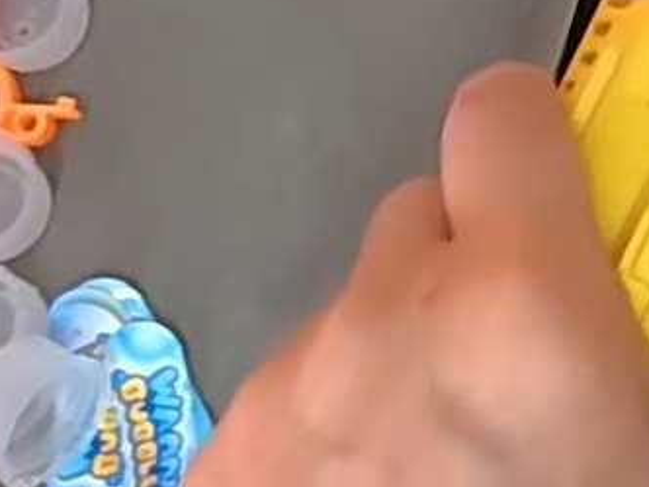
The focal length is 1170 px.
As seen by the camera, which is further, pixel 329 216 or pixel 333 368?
pixel 329 216

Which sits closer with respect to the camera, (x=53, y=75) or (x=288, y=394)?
(x=288, y=394)

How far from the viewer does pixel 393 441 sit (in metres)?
0.131

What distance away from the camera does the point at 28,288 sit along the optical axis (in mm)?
278

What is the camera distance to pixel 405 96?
0.277 m

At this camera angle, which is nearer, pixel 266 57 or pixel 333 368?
pixel 333 368

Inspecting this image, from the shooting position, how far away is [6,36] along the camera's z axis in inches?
11.33

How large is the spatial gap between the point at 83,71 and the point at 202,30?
29 mm

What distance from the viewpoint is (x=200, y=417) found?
0.266m

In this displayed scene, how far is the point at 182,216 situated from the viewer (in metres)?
0.281

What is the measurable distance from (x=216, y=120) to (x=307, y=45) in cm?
2.8

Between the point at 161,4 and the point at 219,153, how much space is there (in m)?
0.039

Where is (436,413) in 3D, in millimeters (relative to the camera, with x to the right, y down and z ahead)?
(12, 18, 128)

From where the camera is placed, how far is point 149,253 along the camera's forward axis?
0.280 meters

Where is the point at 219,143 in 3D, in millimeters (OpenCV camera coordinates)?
(-24, -24, 283)

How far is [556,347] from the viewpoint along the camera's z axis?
0.126m

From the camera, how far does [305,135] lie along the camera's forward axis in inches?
11.00

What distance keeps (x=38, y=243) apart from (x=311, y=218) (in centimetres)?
6.2

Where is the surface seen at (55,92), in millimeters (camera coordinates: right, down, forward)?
(-62, -36, 288)

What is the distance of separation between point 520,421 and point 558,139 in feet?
0.141
